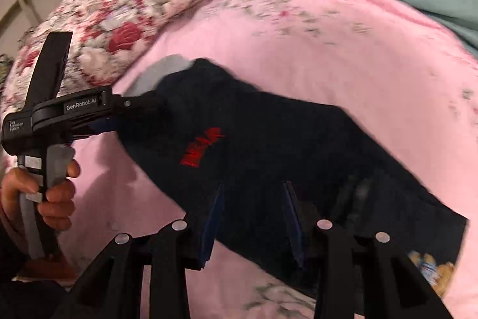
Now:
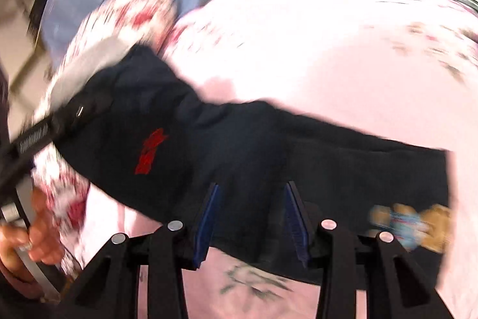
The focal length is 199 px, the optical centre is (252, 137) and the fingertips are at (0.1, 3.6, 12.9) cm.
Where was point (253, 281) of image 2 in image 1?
[285, 300]
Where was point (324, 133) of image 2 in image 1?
[392, 173]
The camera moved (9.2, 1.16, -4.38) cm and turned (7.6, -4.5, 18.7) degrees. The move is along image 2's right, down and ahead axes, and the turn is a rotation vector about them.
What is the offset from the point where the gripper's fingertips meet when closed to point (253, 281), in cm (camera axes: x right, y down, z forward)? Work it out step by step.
Match in image 1: (285, 300)
Lens distortion: too large to triangulate
Depth by eye ≈ 16.0 cm
Right of the camera ≈ 0.1 cm
Down from the camera ≈ 14.2 cm
Offset = (right, down, depth) - fingertips = (0.1, 14.2, 16.0) - (0.1, 3.6, 12.9) = (0.0, 10.6, 3.1) cm
Between the fingers? no
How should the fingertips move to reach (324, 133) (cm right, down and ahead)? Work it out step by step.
Match in image 1: (392, 173)
Lens distortion: too large to triangulate
Depth by eye ≈ 21.0 cm
Right of the camera ≈ 8.0 cm
Down from the camera ≈ -0.4 cm
Offset = (right, down, depth) - fingertips = (8.0, -0.4, 21.0) - (0.1, 3.6, 12.9) = (7.9, -4.0, 8.1) cm
Between the fingers? no
